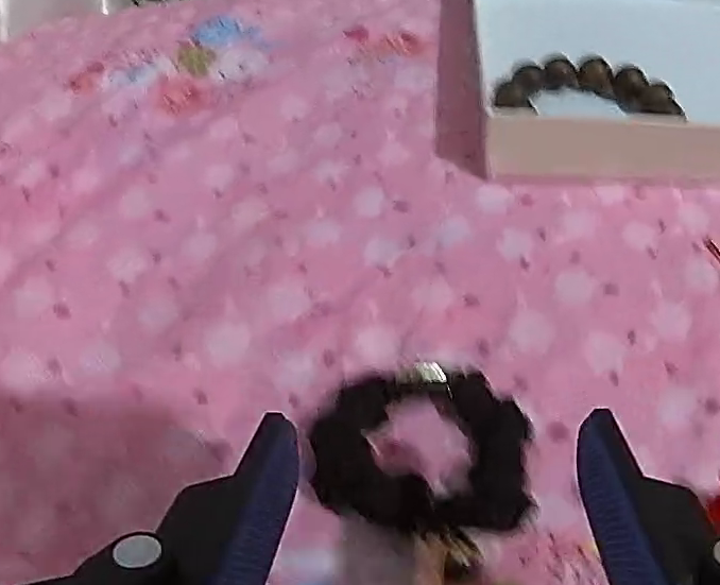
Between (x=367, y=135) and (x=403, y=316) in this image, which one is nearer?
(x=403, y=316)

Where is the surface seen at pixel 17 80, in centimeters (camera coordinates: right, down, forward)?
(-24.1, -14.2, 39.5)

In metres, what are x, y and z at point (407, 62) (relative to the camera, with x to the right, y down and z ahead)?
(0.026, -0.133, 0.364)

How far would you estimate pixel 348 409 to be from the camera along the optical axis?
0.188 meters

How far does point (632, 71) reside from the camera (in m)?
0.304

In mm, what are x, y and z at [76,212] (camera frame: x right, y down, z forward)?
(-127, -34, 274)

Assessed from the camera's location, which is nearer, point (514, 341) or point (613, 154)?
point (514, 341)

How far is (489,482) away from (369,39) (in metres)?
0.301

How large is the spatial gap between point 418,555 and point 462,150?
0.634 feet

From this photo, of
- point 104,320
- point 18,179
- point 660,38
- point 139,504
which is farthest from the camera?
point 660,38

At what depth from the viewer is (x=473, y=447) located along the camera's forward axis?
0.615 ft

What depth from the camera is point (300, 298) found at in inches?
9.39

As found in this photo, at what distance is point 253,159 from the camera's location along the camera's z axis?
0.999 feet

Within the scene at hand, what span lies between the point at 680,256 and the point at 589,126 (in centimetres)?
6.5

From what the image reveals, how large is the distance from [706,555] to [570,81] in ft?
0.960

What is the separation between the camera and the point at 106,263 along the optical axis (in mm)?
254

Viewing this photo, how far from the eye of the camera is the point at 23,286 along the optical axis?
24.0cm

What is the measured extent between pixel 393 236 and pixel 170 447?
0.119 metres

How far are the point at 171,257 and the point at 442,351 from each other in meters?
0.117

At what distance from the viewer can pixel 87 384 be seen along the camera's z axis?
0.216 m

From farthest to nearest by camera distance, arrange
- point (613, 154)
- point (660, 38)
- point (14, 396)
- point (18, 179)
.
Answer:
point (660, 38) > point (18, 179) > point (613, 154) > point (14, 396)

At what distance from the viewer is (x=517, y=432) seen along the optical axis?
0.183 metres

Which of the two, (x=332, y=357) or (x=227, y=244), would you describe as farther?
(x=227, y=244)
